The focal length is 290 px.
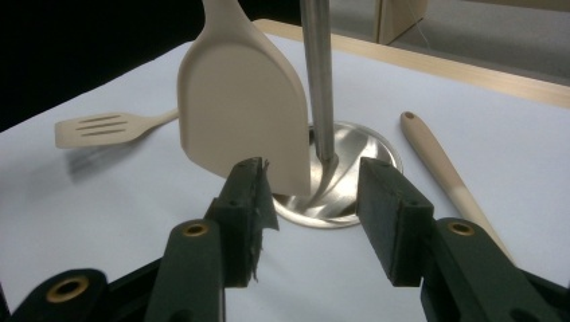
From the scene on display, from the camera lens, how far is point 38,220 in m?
0.311

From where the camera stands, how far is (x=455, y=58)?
156.2cm

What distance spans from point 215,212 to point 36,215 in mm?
352

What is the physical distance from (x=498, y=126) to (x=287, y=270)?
0.276m

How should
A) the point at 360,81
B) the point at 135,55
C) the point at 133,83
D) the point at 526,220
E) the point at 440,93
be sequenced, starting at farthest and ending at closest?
1. the point at 135,55
2. the point at 133,83
3. the point at 360,81
4. the point at 440,93
5. the point at 526,220

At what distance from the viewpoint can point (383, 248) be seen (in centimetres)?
8.2

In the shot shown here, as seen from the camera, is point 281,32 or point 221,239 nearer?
point 221,239

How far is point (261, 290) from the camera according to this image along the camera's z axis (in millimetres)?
228

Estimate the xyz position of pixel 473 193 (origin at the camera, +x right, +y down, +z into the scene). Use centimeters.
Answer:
(17.2, 2.9, 26.3)

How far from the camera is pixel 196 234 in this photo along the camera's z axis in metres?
0.069

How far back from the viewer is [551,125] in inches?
12.09

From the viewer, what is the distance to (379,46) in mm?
510

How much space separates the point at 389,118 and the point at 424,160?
0.082 m

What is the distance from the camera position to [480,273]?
0.055m

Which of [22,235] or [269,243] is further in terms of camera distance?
[22,235]

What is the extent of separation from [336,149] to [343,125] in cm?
4.3

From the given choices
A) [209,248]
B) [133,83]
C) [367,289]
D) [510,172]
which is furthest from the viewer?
[133,83]

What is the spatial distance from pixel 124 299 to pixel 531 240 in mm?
283

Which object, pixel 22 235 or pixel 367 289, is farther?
pixel 22 235

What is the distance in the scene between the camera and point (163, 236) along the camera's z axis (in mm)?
276

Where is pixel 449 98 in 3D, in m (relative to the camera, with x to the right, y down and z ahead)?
(0.205, -0.079, 0.359)

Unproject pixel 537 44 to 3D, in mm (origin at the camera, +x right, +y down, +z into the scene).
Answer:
(1344, -625, 1539)

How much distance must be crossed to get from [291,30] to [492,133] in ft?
1.442
